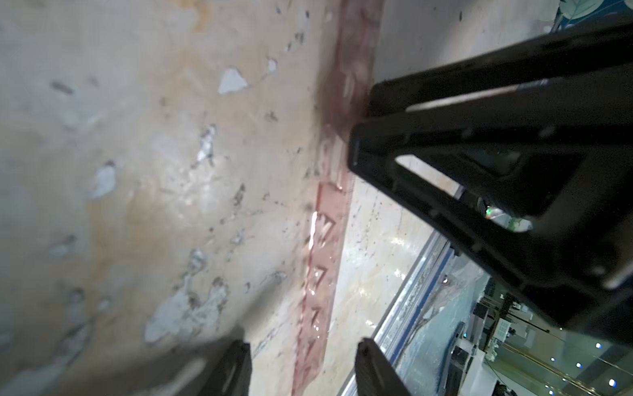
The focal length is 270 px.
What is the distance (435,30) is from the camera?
5.43 inches

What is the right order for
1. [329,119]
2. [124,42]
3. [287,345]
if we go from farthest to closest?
[287,345] > [329,119] > [124,42]

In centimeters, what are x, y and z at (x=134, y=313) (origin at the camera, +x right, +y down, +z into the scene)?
(-4.4, 2.6, 6.4)

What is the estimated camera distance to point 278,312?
106 millimetres

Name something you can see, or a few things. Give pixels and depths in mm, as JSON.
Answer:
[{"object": "stencil ruler", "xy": [320, 257], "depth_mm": 119}]

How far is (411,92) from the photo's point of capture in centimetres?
9.6

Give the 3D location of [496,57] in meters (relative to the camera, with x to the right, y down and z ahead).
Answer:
(0.055, -0.040, 0.084)

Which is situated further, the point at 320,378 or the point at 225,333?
the point at 320,378

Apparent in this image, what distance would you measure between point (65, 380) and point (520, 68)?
5.51 inches

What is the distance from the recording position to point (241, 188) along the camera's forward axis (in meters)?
0.077

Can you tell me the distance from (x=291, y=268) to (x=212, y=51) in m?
0.073

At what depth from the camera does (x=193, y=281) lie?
0.241 ft

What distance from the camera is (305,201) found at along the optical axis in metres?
0.100

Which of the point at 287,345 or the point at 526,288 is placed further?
the point at 287,345

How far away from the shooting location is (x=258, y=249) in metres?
0.088

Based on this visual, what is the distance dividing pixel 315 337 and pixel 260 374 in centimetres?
6.6

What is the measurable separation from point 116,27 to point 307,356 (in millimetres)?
138

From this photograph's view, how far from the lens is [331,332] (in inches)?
5.81
